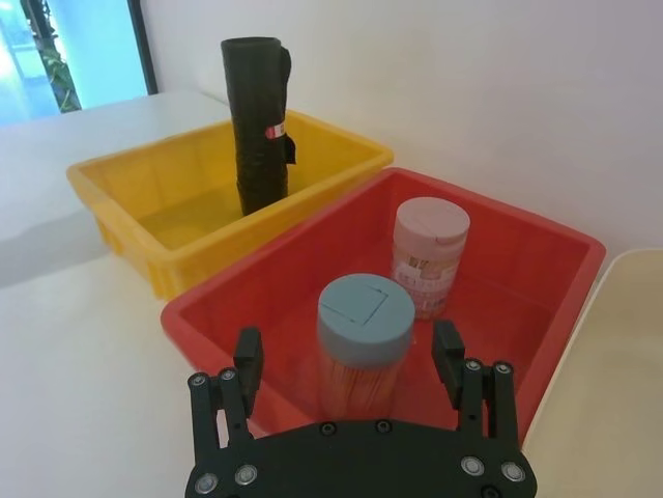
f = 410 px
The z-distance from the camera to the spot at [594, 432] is 24.6 cm.
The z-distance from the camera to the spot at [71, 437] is 24.1 cm.
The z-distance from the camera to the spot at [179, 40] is 75.8 cm.
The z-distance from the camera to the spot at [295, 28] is 52.1 cm.
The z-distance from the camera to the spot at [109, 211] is 30.6 cm.
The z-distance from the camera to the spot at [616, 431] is 24.6 cm.
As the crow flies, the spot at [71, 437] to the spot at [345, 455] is 21.5 cm.
